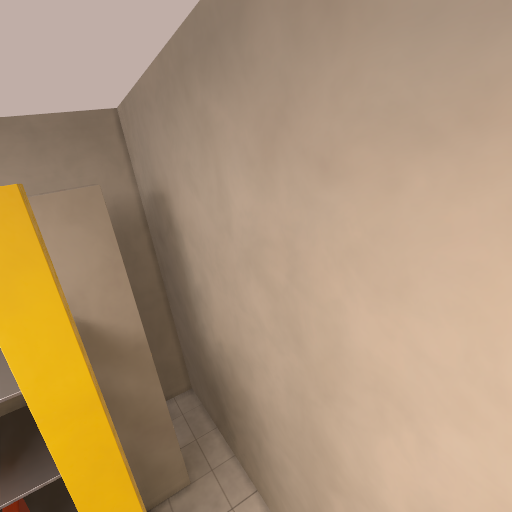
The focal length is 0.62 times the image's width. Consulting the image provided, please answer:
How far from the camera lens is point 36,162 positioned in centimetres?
201.8

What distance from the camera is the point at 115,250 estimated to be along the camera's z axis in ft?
5.11

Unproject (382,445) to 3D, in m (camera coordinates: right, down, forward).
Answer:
(0.302, 0.453, 0.770)

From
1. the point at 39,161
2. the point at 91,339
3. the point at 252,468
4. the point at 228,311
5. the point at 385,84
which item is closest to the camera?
the point at 385,84

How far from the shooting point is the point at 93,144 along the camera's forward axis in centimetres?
215.6

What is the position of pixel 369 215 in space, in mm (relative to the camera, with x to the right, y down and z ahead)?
(211, -75, 600)

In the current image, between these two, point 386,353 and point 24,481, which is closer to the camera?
point 386,353

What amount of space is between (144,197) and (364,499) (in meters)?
2.06

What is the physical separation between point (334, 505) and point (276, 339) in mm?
594

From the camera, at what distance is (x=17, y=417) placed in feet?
4.57

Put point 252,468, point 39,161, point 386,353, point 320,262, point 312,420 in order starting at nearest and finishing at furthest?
point 386,353, point 320,262, point 312,420, point 252,468, point 39,161

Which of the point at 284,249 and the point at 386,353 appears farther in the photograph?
the point at 284,249

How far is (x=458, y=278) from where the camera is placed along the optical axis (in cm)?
48.9

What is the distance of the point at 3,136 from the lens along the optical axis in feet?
6.28

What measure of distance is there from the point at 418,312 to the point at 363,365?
23.4 centimetres

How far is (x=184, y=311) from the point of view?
7.329 feet

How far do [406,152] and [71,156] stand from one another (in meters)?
2.21

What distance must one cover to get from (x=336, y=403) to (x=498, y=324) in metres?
0.55

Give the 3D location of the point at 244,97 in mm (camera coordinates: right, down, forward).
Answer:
(-30, -413, 838)

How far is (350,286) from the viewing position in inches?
27.63

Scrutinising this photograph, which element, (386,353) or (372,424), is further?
(372,424)

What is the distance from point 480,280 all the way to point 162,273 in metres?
2.31

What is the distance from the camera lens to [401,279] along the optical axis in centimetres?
58.0
